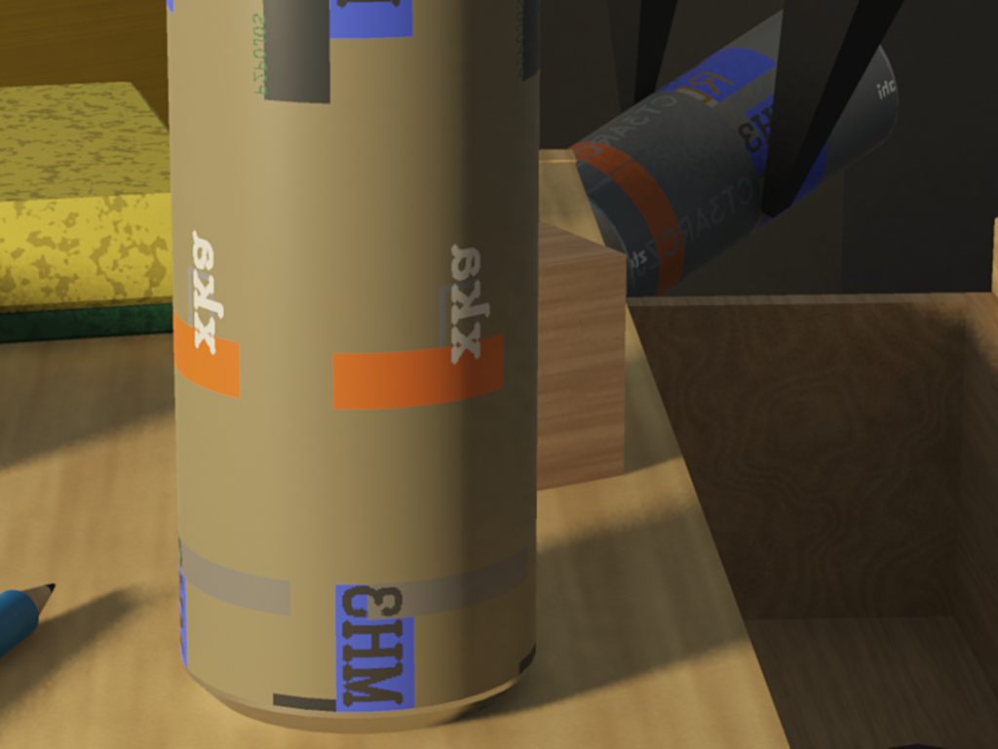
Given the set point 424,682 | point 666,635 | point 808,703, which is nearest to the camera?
point 424,682

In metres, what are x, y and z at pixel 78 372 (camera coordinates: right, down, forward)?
(-0.081, 0.000, 0.727)

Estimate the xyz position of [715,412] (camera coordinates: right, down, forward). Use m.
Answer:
(0.052, 0.009, 0.901)

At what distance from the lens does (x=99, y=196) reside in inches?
29.25

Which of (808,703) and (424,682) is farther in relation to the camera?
(808,703)

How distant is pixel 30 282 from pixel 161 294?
2.6 centimetres

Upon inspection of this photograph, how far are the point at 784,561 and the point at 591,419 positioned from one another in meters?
0.262

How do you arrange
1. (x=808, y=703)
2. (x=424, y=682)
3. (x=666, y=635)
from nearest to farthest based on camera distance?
(x=424, y=682), (x=666, y=635), (x=808, y=703)

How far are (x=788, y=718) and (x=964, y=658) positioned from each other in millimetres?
58

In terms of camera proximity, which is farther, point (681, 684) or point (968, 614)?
point (968, 614)

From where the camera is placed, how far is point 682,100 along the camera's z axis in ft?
3.789

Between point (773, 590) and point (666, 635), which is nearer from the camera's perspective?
point (666, 635)

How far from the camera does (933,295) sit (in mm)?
904

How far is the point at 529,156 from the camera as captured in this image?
538 mm

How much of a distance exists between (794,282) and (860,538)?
1133 mm

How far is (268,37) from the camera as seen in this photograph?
1.698 ft

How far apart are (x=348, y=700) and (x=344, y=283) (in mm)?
62

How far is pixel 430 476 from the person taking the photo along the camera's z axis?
535 millimetres

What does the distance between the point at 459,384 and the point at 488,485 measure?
17 mm

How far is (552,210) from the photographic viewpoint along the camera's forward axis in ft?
2.796

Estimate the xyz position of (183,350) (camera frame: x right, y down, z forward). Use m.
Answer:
(-0.045, -0.003, 0.545)

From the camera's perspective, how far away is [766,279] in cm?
205.9

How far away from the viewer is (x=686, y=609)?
600mm
